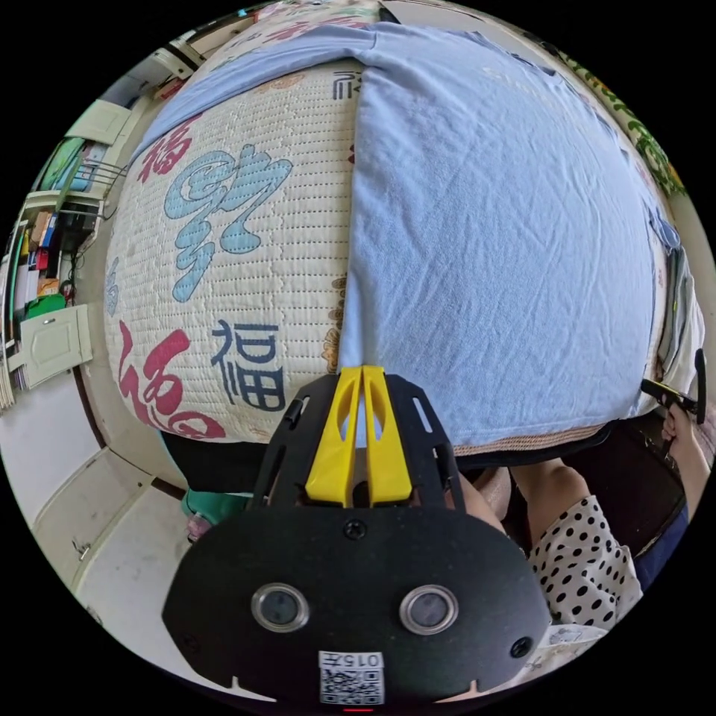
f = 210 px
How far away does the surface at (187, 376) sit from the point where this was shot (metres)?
Roughly 0.183 m.
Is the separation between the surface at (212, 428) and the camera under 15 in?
Yes.
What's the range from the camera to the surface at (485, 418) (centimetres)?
Roughly 18.4 cm.
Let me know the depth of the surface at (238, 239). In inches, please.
Roughly 6.1 in.
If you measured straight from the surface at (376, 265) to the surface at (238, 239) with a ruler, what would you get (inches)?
Roughly 5.2 in.
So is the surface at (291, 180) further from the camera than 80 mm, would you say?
Yes.
